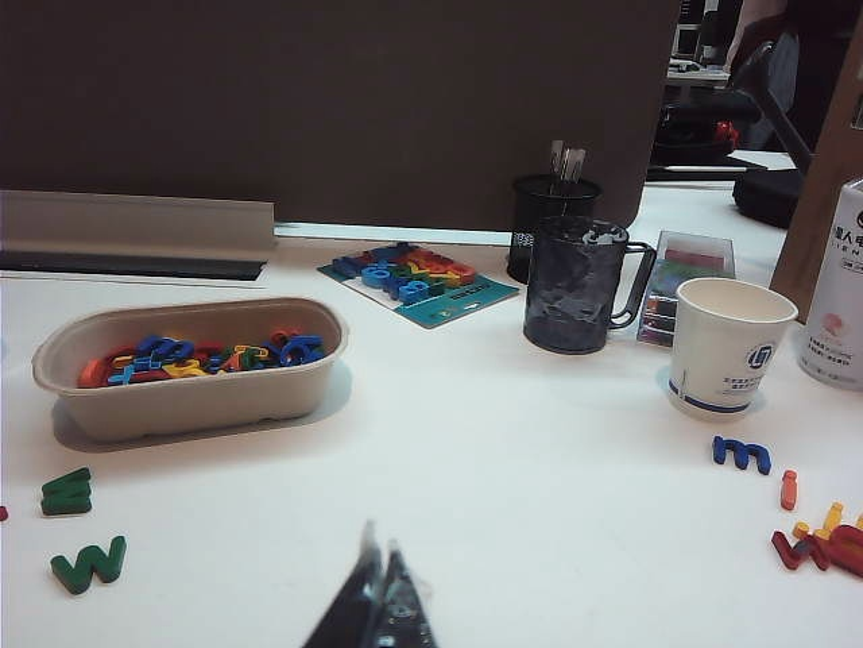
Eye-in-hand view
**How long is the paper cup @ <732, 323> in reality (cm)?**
That's around 9.8 centimetres.

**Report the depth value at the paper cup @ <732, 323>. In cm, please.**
It's roughly 39.2 centimetres from the lens.

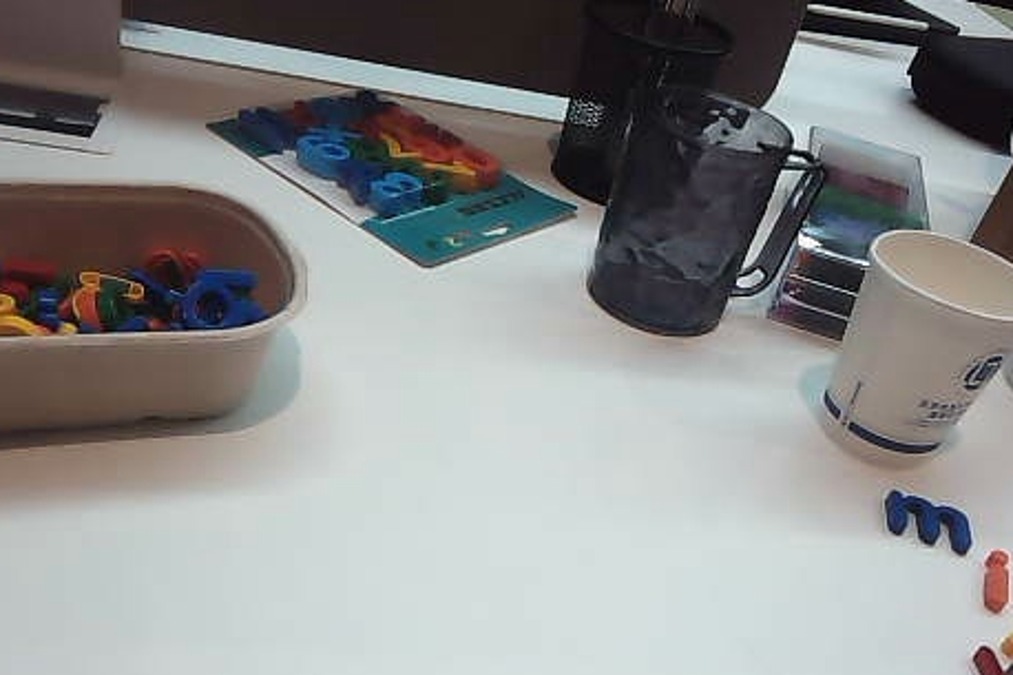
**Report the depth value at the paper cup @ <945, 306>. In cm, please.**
It's roughly 39.3 centimetres from the lens.

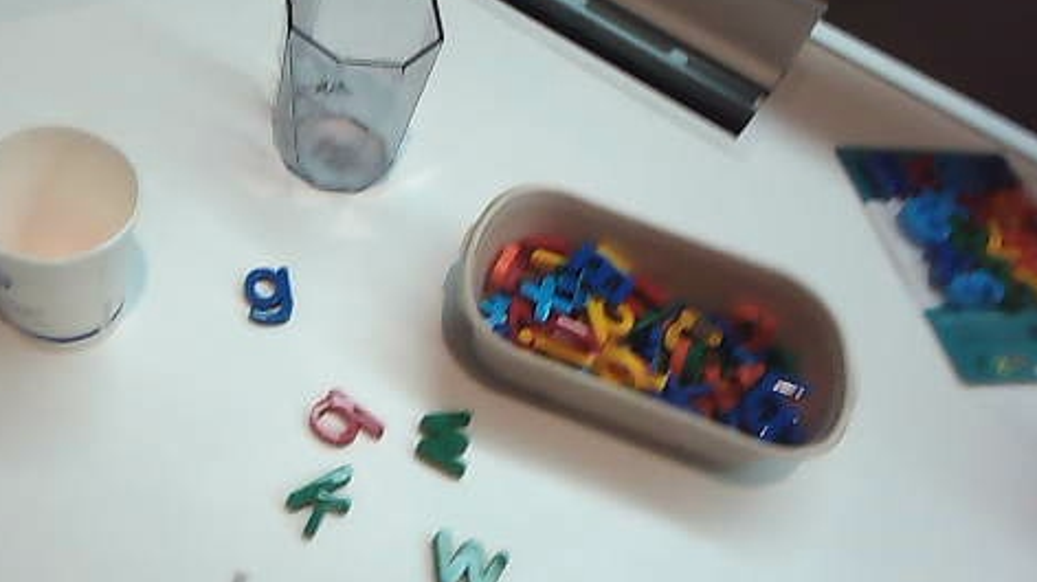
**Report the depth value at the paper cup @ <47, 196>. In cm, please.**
It's roughly 45.1 centimetres from the lens.

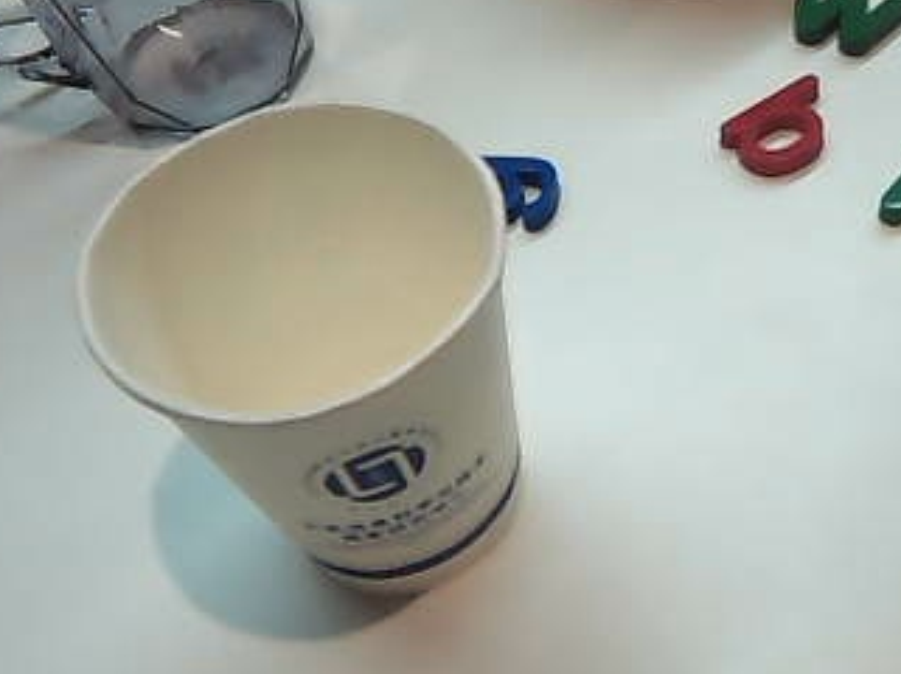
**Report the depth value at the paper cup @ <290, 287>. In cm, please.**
It's roughly 26.3 centimetres from the lens.

